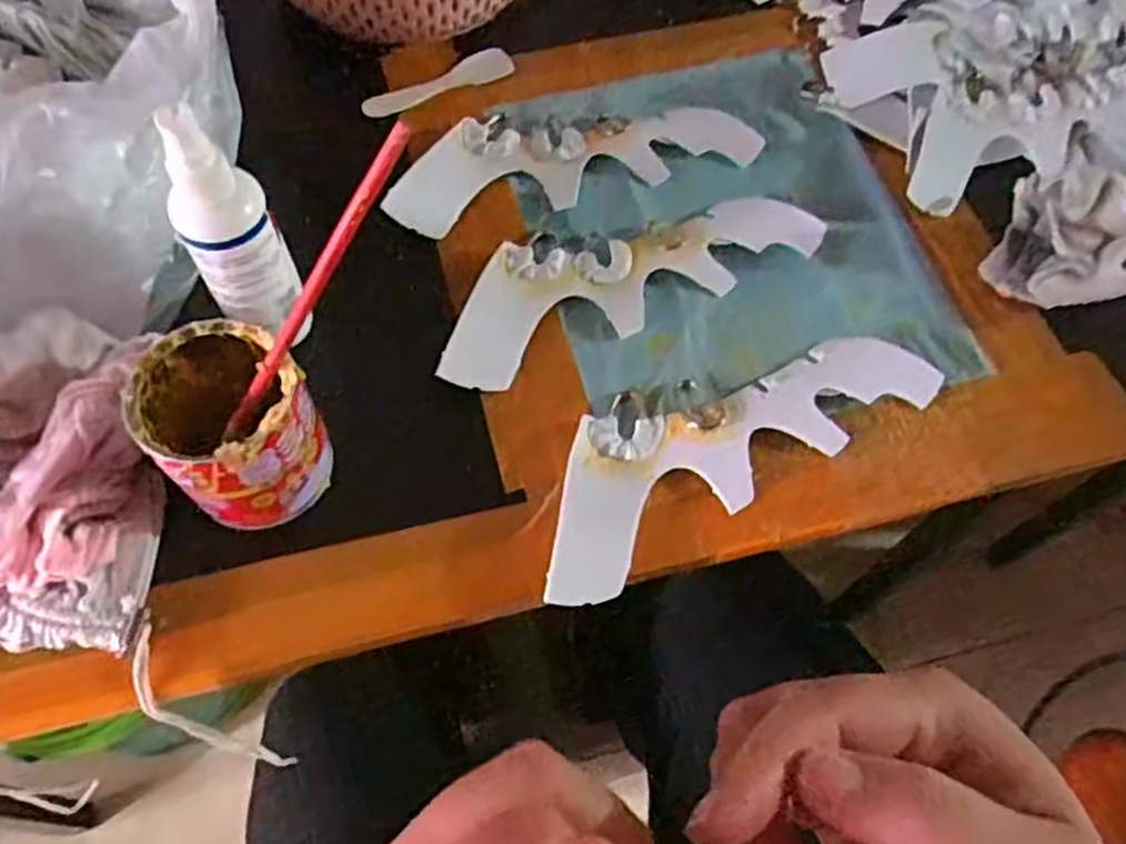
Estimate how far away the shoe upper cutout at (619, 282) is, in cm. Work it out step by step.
Opposite edges: (436, 375), (808, 213)
Actual span ~ 21.2 cm
Span in the image = sqrt((808 - 436)**2 + (375 - 213)**2) = 406 px
Focal length ~ 820 px
Distance = focal length * actual span / span in the image = 820 * 21.2 / 406 = 42.8 cm
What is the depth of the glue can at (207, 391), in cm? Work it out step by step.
Opposite edges: (157, 340), (312, 505)
Actual span ~ 9.4 cm
Span in the image = sqrt((312 - 157)**2 + (505 - 340)**2) = 226 px
Distance = focal length * actual span / span in the image = 820 * 9.4 / 226 = 34.1 cm
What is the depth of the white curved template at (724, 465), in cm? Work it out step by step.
Opposite edges: (543, 598), (929, 363)
Actual span ~ 21.4 cm
Span in the image = sqrt((929 - 543)**2 + (598 - 363)**2) = 452 px
Distance = focal length * actual span / span in the image = 820 * 21.4 / 452 = 38.8 cm
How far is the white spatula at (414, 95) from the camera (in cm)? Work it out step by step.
Opposite edges: (361, 109), (511, 58)
Actual span ~ 9.6 cm
Span in the image = sqrt((511 - 361)**2 + (109 - 58)**2) = 158 px
Distance = focal length * actual span / span in the image = 820 * 9.6 / 158 = 49.8 cm
